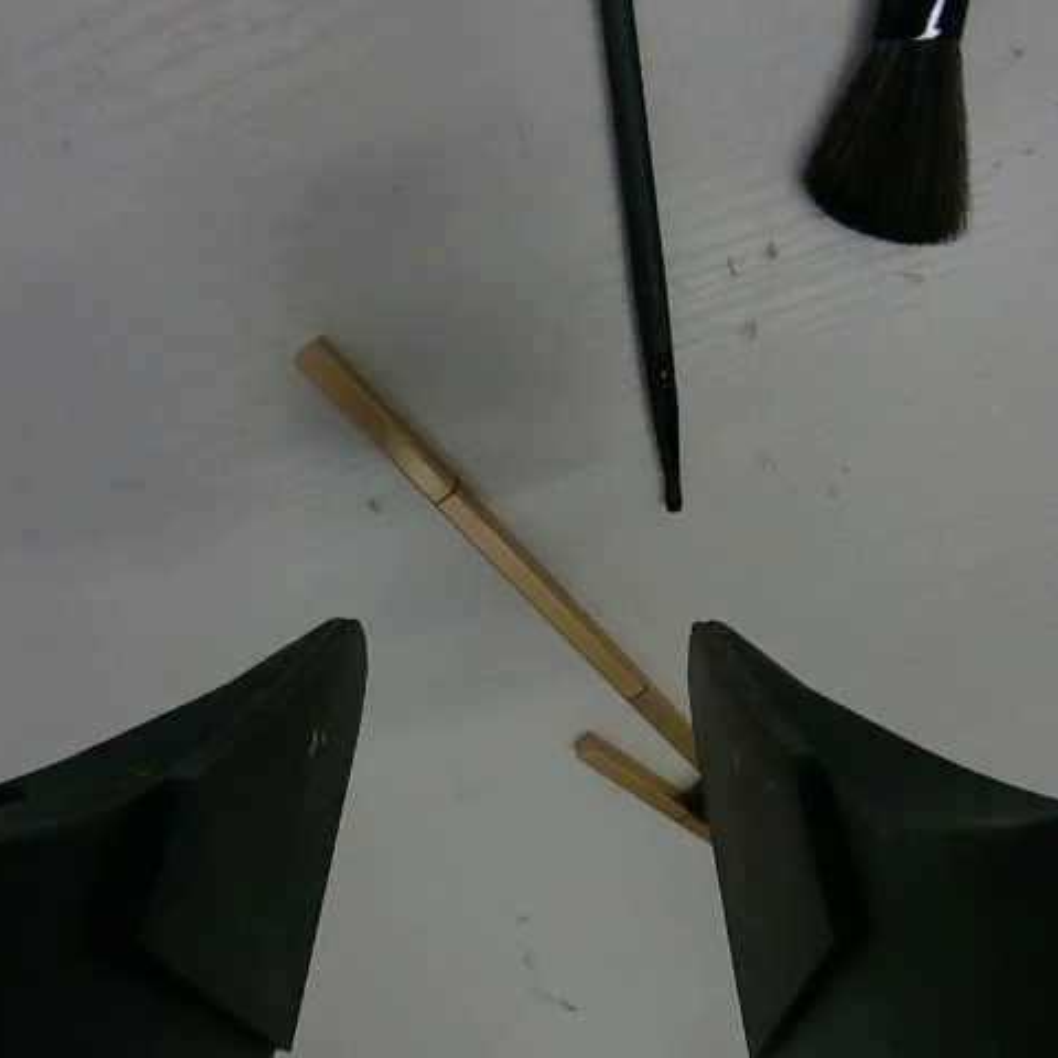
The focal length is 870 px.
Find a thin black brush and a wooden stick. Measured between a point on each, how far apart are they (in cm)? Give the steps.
Thin black brush: pixel (887, 170), depth ≈ 14.9 cm
Wooden stick: pixel (322, 364), depth ≈ 16.4 cm
Gap in the image plane ≈ 10.7 cm
Depth gap = 16.4 - 14.9 = 1.5 cm
Straight-line distance = √(gap in the image plane² + depth gap²) = √(10.7² + 1.5²) = 10.8 cm
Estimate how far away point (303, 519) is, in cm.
18.3
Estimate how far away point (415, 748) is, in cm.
22.2
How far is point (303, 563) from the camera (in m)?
0.189
